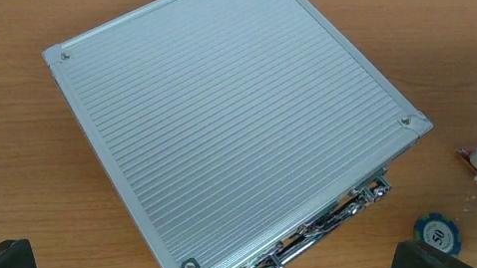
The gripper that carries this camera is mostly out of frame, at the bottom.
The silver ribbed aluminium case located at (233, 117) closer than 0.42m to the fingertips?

yes

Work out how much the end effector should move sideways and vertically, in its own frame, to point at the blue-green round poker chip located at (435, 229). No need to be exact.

right 19cm and down 14cm

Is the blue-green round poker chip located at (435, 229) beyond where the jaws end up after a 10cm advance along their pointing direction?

yes

